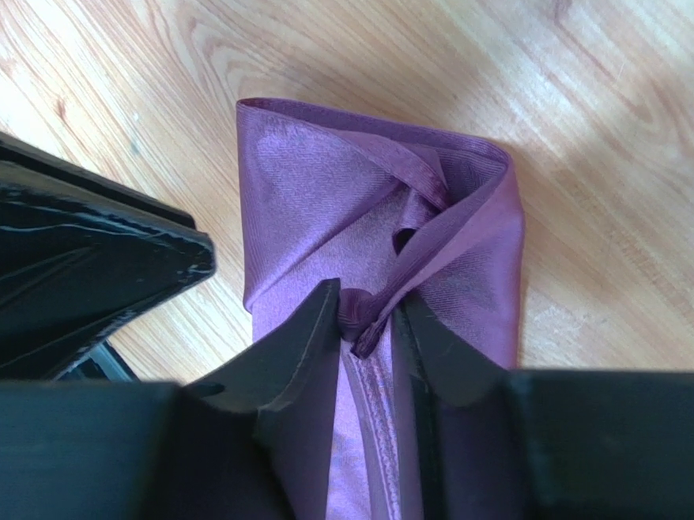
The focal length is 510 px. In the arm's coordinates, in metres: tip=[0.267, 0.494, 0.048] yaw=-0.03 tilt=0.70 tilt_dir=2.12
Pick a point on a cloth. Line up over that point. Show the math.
Cloth: at (383, 209)
Spot straight below the gripper: (377, 279)
Error right in the picture ≈ 0.001 m
Error up in the picture ≈ 0.022 m
Picture right, in the arm's axes = (cos(yaw), sin(yaw)) = (cos(-0.03), sin(-0.03)) = (1.000, -0.030)
Picture up, in the arm's axes = (-sin(yaw), cos(yaw)) = (0.030, 1.000)
Move = error right × picture right + error up × picture up = 0.001 × (1.000, -0.030) + 0.022 × (0.030, 1.000) = (0.002, 0.022) m
New position = tip + move = (0.267, 0.494) + (0.002, 0.022) = (0.269, 0.516) m
Length of the move = √(0.002² + 0.022²) = 0.022 m
Lined up already (within 0.02 m)? 0.022 ≥ 0.02, so no
